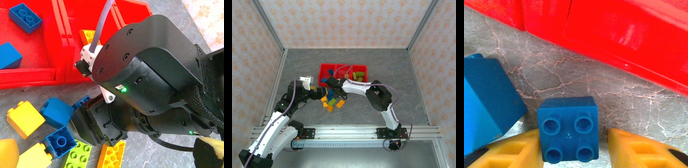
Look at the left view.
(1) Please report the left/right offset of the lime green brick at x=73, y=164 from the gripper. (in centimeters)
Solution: Close to 4.5 centimeters left.
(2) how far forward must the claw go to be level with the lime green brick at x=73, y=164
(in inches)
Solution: About 4.2 inches, forward only.
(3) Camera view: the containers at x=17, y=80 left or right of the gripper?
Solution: Left for the containers at x=17, y=80.
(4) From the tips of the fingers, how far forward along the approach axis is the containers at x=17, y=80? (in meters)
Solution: The containers at x=17, y=80 is 0.157 meters ahead.
